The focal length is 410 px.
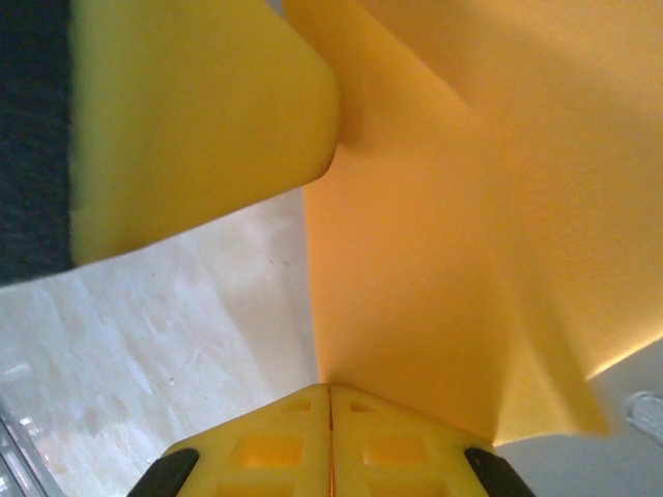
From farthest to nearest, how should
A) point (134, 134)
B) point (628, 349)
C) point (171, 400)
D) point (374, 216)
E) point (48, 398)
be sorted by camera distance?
point (48, 398)
point (171, 400)
point (374, 216)
point (628, 349)
point (134, 134)

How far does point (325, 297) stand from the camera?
0.091 metres

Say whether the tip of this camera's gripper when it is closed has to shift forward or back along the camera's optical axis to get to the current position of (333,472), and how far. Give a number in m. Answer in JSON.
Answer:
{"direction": "back", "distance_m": 0.032}

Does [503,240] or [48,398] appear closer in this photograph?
[503,240]

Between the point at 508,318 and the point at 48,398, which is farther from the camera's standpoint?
the point at 48,398

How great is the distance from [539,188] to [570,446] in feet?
0.141

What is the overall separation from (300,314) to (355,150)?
40 millimetres

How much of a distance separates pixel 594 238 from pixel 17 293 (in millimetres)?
241

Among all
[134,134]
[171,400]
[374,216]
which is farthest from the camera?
[171,400]

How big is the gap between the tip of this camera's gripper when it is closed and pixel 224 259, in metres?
0.047

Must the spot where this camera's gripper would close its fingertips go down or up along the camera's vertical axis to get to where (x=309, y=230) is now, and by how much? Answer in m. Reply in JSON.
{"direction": "up", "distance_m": 0.040}

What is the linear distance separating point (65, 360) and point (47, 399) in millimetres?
38

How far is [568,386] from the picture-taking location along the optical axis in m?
0.066

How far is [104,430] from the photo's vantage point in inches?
6.57

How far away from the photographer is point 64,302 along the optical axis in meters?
0.170

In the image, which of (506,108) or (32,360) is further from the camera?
(32,360)

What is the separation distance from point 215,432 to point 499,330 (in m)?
0.052

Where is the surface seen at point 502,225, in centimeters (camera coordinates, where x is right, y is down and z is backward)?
(2.9, -0.5, -6.8)

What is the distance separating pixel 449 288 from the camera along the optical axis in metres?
0.074

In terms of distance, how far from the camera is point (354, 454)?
0.062m

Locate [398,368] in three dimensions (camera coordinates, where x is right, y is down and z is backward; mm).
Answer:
(14, 23, -83)

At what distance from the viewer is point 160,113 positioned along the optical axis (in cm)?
3.9

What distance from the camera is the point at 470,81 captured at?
6.7 cm

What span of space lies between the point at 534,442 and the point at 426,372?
2.1 cm

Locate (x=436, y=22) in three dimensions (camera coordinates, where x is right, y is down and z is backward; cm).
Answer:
(1.8, -3.9, -6.9)

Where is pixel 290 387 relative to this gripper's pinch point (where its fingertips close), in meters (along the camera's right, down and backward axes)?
(-0.011, -0.002, -0.008)

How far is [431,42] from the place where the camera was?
0.070m
